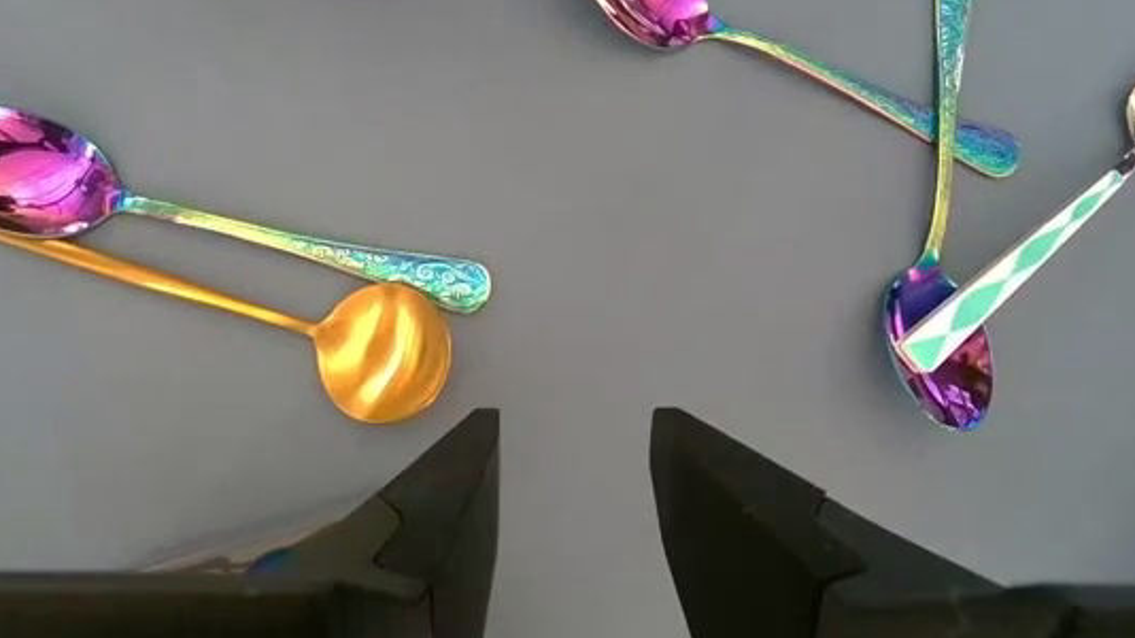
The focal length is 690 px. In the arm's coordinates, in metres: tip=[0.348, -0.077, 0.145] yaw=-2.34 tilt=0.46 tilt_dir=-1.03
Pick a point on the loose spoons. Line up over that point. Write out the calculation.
Loose spoons: at (20, 171)
Where the gripper would land: (487, 405)
Gap right in the image ≈ -0.154 m
Gap up in the image ≈ 0.077 m
Image right, in the arm's axes = (cos(yaw), sin(yaw)) = (cos(-2.34), sin(-2.34)) = (-0.696, -0.718)
Image up, in the arm's axes = (-sin(yaw), cos(yaw)) = (0.718, -0.696)
Move = gap right · image right + gap up · image up = -0.154 · (-0.696, -0.718) + 0.077 · (0.718, -0.696) = (0.162, 0.057) m
New position = tip + move = (0.348, -0.077) + (0.162, 0.057) = (0.510, -0.020) m
Length of the move = √(0.162² + 0.057²) = 0.172 m
Already lined up (within 0.02 m)? 0.172 ≥ 0.02, so no
